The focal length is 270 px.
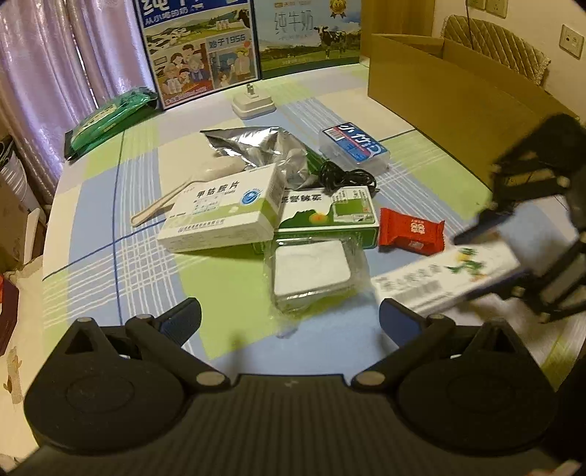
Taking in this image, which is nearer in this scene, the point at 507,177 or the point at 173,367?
the point at 173,367

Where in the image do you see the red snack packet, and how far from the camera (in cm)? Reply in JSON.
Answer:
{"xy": [411, 230], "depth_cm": 23.7}

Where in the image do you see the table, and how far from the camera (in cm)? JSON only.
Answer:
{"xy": [121, 234], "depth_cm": 28.0}

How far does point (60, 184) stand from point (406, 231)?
1.782 feet

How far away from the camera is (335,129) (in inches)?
12.99

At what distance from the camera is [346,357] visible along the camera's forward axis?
0.191m

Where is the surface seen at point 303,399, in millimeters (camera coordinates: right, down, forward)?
(3, 37, 53)

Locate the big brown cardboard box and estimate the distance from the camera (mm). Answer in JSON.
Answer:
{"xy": [439, 91], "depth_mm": 303}

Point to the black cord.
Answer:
(344, 177)

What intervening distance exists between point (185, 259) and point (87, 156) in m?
0.360

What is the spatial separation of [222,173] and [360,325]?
21.1 centimetres

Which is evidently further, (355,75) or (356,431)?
(355,75)

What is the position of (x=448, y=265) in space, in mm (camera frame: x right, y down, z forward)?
(124, 25, 191)

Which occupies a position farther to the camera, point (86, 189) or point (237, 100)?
point (237, 100)

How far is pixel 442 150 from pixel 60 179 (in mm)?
657

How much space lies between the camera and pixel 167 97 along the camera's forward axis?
45.8 centimetres

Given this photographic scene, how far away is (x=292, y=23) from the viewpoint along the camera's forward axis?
45.5 centimetres

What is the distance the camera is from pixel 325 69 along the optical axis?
1.849 ft

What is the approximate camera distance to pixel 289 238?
0.753ft

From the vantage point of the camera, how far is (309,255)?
0.699ft

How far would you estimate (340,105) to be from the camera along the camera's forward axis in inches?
17.25
